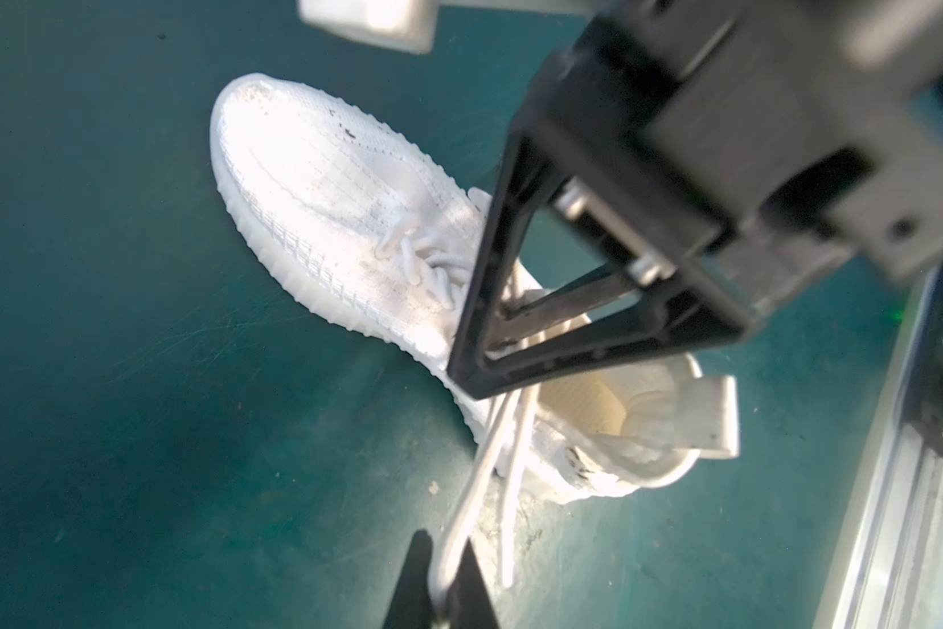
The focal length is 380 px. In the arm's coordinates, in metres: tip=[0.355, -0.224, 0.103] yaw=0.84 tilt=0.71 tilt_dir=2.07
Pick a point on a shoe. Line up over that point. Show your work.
Shoe: pixel (361, 226)
Where the gripper would land: (380, 471)
Gap right in the picture ≈ -0.017 m
Gap up in the picture ≈ 0.099 m
Picture right, in the arm's axes = (cos(yaw), sin(yaw)) = (cos(0.84), sin(0.84)) = (0.667, 0.745)
Picture up, in the arm's axes = (-sin(yaw), cos(yaw)) = (-0.745, 0.667)
Move = gap right × picture right + gap up × picture up = -0.017 × (0.667, 0.745) + 0.099 × (-0.745, 0.667) = (-0.085, 0.053) m
New position = tip + move = (0.355, -0.224) + (-0.085, 0.053) = (0.270, -0.171) m
Length of the move = √((-0.085)² + 0.053²) = 0.100 m
Already lined up (within 0.02 m)? 0.100 ≥ 0.02, so no
